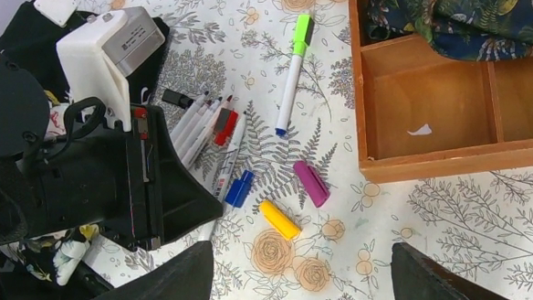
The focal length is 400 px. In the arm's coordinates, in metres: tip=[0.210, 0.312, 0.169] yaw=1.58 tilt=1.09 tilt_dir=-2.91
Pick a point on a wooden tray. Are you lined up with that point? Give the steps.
Wooden tray: at (497, 150)
Spot straight below the gripper: (387, 260)
Gap right in the picture ≈ 0.078 m
Gap up in the picture ≈ 0.063 m
Picture right, in the arm's axes = (cos(yaw), sin(yaw)) = (cos(1.58), sin(1.58)) = (-0.009, 1.000)
Picture up, in the arm's axes = (-sin(yaw), cos(yaw)) = (-1.000, -0.009)
Move = gap right × picture right + gap up × picture up = 0.078 × (-0.009, 1.000) + 0.063 × (-1.000, -0.009) = (-0.064, 0.077) m
New position = tip + move = (0.210, 0.312) + (-0.064, 0.077) = (0.146, 0.389) m
Length of the move = √((-0.064)² + 0.077²) = 0.100 m
Lined up (within 0.02 m)? 0.100 ≥ 0.02, so no
